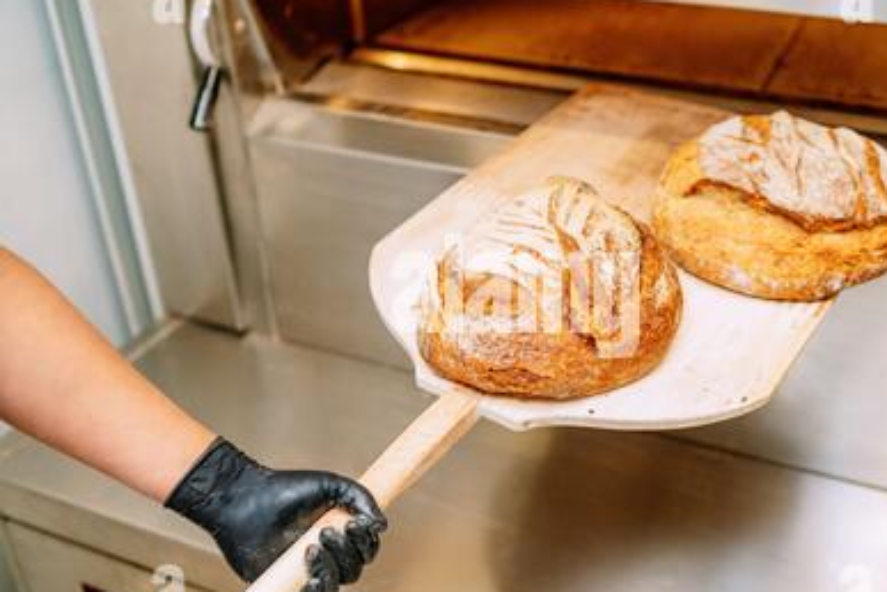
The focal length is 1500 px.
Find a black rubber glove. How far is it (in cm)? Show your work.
Location: (278, 517)
Opposite edges: (182, 480), (374, 554)
Apparent size = √((374 − 182)² + (554 − 480)²) = 206 px
Real size ≈ 17.5 cm
Distance from the camera = focal length × real size ÷ apparent size = 1500 × 17.5 ÷ 206 = 127.4 cm
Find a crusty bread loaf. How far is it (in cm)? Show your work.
Location: (551, 299)
Opposite edges: (420, 324), (674, 274)
Apparent size = √((674 − 420)² + (324 − 274)²) = 259 px
Real size ≈ 21.3 cm
Distance from the camera = focal length × real size ÷ apparent size = 1500 × 21.3 ÷ 259 = 123.4 cm
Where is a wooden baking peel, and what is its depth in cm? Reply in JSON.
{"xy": [672, 395], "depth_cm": 123.6}
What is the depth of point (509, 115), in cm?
163.0
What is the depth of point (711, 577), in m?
1.505
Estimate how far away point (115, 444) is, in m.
1.295
